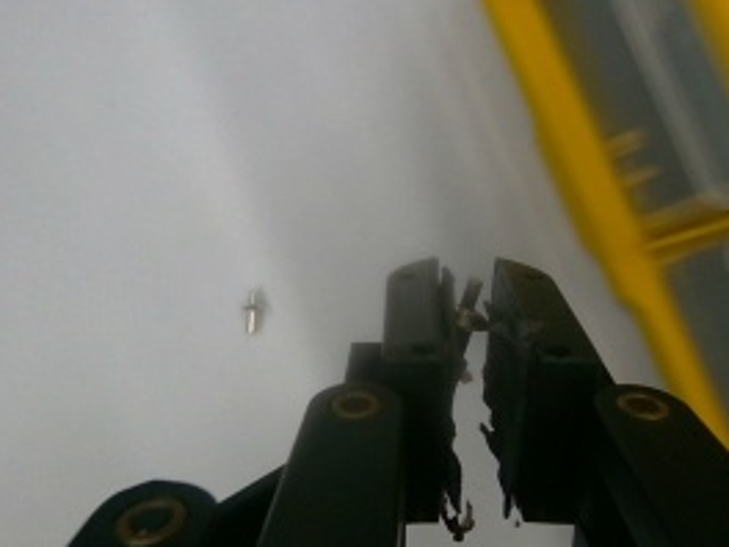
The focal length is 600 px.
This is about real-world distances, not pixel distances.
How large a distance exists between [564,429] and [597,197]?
0.567 ft

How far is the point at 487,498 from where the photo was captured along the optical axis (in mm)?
240

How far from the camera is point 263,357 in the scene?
244mm

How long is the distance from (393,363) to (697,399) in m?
0.191

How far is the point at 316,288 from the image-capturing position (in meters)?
0.247

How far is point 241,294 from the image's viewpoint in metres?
0.246

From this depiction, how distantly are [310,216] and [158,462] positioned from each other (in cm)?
11.4

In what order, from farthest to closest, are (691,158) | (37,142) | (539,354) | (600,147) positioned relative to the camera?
1. (37,142)
2. (600,147)
3. (691,158)
4. (539,354)

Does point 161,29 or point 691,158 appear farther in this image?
point 161,29

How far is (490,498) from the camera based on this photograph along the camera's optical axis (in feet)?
0.786

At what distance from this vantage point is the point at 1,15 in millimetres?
255

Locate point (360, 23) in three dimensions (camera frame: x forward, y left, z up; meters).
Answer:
(0.258, 0.001, 0.107)

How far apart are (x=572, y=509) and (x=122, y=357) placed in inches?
8.08

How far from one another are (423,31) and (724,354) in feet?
0.578

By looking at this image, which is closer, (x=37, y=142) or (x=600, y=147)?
(x=600, y=147)

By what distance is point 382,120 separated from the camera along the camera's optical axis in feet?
0.835

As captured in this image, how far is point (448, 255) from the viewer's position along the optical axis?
0.250 m

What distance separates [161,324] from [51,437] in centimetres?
6.0

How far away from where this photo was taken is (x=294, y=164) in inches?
9.91

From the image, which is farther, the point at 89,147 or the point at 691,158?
the point at 89,147

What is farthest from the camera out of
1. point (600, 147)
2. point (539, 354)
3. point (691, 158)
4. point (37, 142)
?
point (37, 142)

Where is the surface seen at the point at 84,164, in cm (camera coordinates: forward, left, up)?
(25.0, 11.2, 4.4)

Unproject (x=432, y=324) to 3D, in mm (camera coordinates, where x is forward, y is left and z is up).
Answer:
(87, -10, -7)
